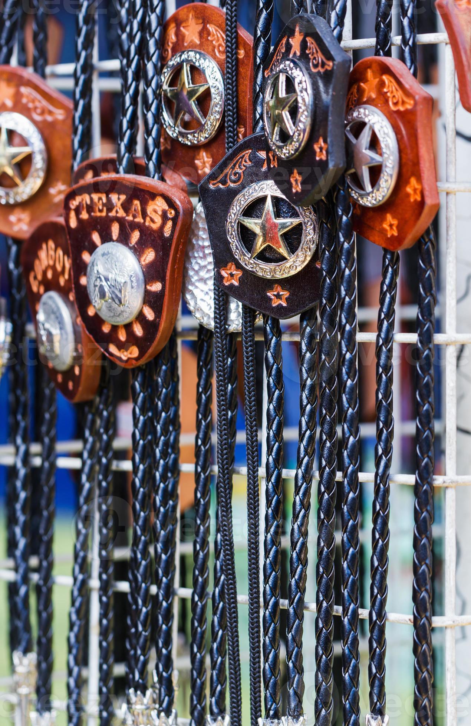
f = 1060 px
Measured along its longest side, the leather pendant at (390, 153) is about 6.2 centimetres.
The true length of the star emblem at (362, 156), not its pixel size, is 2.1 centimetres.
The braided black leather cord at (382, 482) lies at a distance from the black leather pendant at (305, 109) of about 12.7 centimetres.
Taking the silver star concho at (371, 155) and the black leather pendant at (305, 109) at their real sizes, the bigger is the black leather pendant.
